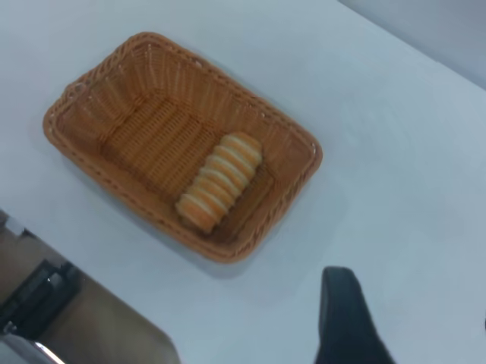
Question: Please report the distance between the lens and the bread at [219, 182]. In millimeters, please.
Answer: 565 mm

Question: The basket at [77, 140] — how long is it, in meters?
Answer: 0.302 m

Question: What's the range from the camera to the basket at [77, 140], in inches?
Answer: 22.7 in

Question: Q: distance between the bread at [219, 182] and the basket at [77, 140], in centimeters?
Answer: 18.5 cm

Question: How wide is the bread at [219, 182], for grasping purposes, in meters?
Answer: 0.061 m

